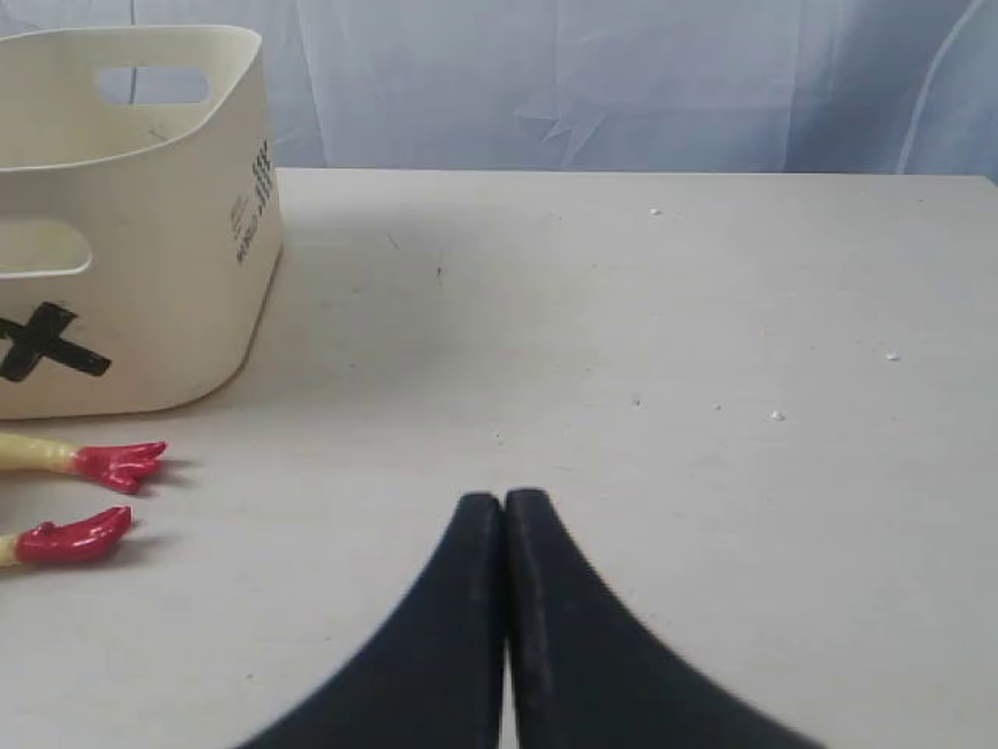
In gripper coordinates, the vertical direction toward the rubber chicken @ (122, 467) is down.
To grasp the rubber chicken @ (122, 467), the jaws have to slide left.
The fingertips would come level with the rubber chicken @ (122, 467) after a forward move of 21.5 centimetres.
